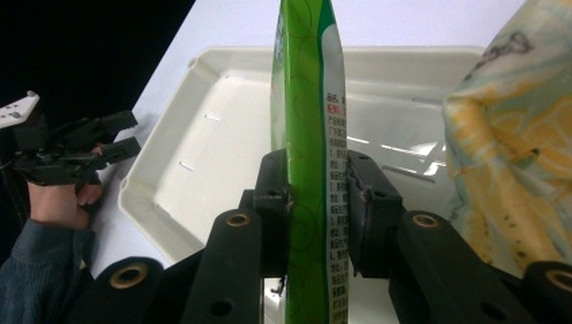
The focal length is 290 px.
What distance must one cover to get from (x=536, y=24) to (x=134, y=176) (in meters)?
0.36

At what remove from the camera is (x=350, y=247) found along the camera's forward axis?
89 mm

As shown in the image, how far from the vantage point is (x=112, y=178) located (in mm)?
441

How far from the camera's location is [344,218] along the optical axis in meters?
0.09

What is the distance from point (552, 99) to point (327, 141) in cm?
9.3

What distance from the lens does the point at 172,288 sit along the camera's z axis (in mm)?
62

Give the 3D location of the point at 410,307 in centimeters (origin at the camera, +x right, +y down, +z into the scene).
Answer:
(2.8, 3.2, 6.4)

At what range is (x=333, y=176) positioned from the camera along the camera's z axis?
0.287ft

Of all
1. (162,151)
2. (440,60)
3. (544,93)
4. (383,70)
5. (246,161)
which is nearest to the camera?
(544,93)

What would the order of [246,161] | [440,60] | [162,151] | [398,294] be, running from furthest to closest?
1. [162,151]
2. [246,161]
3. [440,60]
4. [398,294]

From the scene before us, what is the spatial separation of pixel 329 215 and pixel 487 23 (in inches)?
8.30

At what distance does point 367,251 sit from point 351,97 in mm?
185

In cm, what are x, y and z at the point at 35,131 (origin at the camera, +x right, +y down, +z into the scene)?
(-27.8, -3.3, 32.4)

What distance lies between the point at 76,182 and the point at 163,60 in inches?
10.39

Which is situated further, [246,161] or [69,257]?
[69,257]

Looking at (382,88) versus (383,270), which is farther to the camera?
(382,88)

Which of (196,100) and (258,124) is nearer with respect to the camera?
(258,124)

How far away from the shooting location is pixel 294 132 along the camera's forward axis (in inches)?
3.34

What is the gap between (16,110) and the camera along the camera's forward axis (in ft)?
1.04

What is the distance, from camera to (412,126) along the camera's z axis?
20.7 centimetres

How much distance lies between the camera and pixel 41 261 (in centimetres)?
33.1

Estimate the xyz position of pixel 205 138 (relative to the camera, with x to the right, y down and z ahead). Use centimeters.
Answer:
(-9.2, -2.7, 33.9)

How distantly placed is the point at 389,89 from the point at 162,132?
25.7 centimetres
